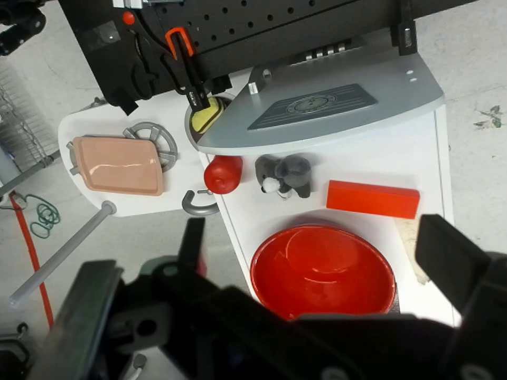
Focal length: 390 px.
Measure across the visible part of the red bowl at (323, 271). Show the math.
Physical size ≈ 15.4 cm
Opposite edges: (250, 275), (390, 266)
Apparent size = √((390 − 250)² + (275 − 266)²) = 140 px
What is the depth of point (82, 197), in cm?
171.5
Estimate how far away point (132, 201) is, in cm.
101.6
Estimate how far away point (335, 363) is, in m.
0.071
